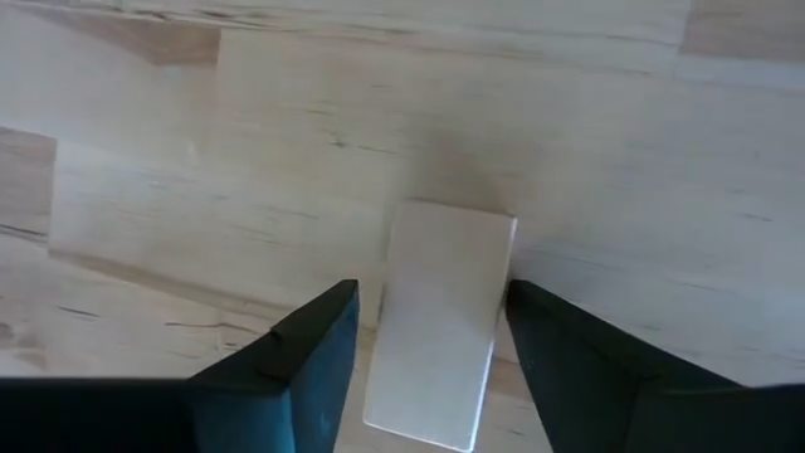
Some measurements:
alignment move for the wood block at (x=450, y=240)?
1mm right and 21mm up, then it's aligned.
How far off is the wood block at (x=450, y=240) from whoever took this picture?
Approximately 95mm.
